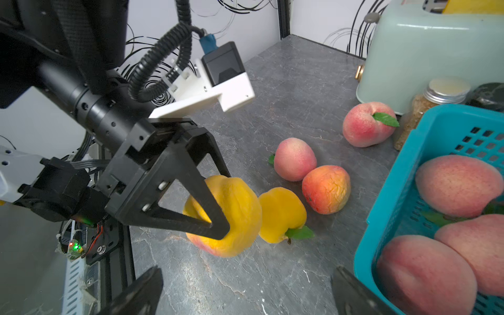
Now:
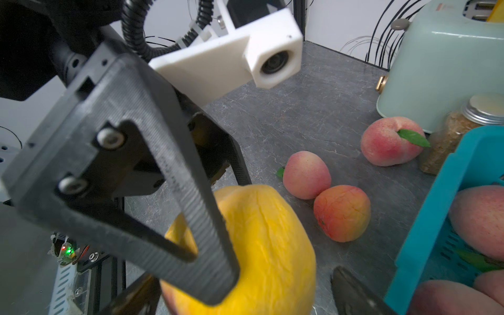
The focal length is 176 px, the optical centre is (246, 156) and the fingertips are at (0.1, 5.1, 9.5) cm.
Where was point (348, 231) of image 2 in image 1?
[331, 204]
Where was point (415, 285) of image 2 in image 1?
[381, 236]
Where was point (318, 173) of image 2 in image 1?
[304, 156]
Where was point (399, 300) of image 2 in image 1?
[366, 249]
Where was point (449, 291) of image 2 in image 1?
[411, 241]
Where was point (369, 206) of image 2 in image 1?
[348, 181]
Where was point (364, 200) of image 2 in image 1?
[344, 176]
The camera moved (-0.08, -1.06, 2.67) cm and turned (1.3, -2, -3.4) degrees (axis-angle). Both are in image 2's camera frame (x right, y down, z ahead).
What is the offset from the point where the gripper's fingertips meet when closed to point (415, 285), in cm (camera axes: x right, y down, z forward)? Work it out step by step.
Same point in image 1: (381, 236)
Lens distortion: small
Without the rotation = (381, 236) rotated by (-1.3, 2, 3.4) degrees = (387, 252)
Disparity in y = 252 - 285 = -33 px
Pixels from centre = 252 - 156 = 96 px
Depth = (focal length * move down - pixels from centre * move ahead) / disparity = (176 * (-1.06) - 96 * 2.67) / (-33) = (-186.56 - 256.32) / (-33) = -442.88 / (-33) = 13.4 cm
Right of the camera ~ 12.9 cm
Down from the camera ~ 9.2 cm
Offset = (right, down, depth) - fingertips = (12.9, 9.2, 13.4) - (0.1, 5.1, 9.5) = (12.8, 4.1, 3.9) cm
Between the fingers? no
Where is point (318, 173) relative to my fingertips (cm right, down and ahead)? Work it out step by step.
Same point in image 1: (304, 156)
Lens distortion: small
Without the rotation = (304, 156) rotated by (-1.3, 2, 3.4) degrees = (311, 164)
Disparity in y = 164 - 173 = -9 px, too small to triangulate
Depth ~ 26.3 cm
Right of the camera ~ 10.7 cm
Down from the camera ~ 2.3 cm
Offset = (right, down, depth) - fingertips = (10.7, 2.3, 26.3) - (0.1, 5.1, 9.5) = (10.6, -2.8, 16.8) cm
Between the fingers? no
